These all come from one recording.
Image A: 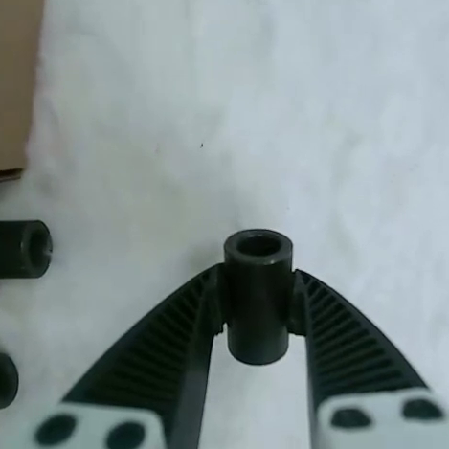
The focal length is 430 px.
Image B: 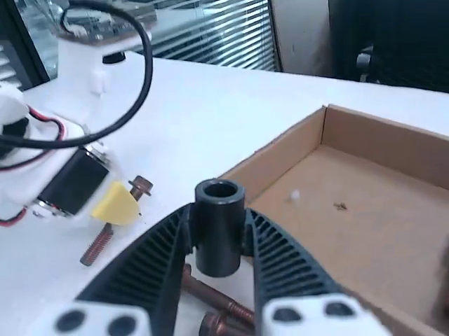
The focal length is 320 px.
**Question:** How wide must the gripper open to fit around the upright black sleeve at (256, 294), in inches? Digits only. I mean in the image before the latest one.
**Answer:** 0.7

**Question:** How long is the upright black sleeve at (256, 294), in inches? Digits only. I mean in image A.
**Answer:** 1.5

